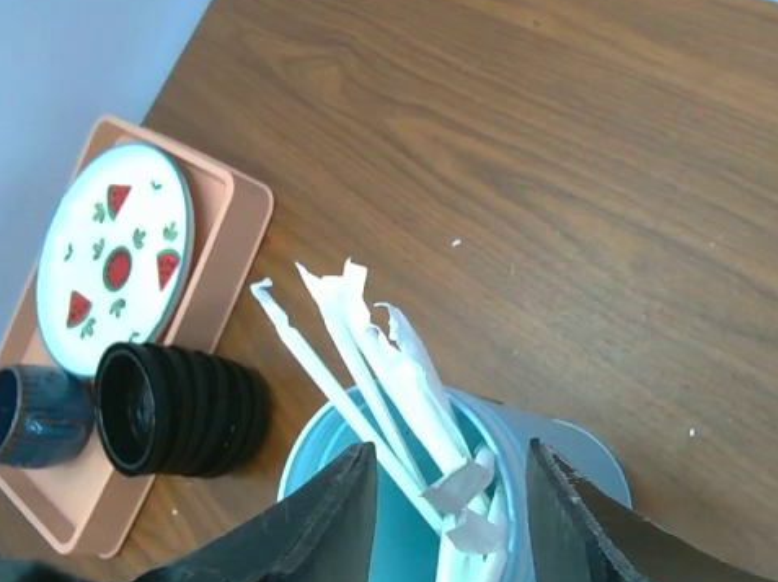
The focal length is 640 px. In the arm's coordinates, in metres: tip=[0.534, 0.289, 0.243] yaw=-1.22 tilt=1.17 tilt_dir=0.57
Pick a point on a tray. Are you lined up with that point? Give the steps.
Tray: at (238, 202)
Where the gripper would land if lowered vertically: (643, 498)
Error right in the picture ≈ -0.281 m
Error up in the picture ≈ 0.225 m
Picture right, in the arm's axes = (cos(yaw), sin(yaw)) = (cos(-1.22), sin(-1.22)) = (0.344, -0.939)
Picture up, in the arm's axes = (-sin(yaw), cos(yaw)) = (0.939, 0.344)
Move = error right · picture right + error up · picture up = -0.281 · (0.344, -0.939) + 0.225 · (0.939, 0.344) = (0.115, 0.341) m
New position = tip + move = (0.534, 0.289) + (0.115, 0.341) = (0.649, 0.630) m
Distance to move = √(0.115² + 0.341²) = 0.360 m
Lined up (within 0.02 m)? 0.360 ≥ 0.02, so no
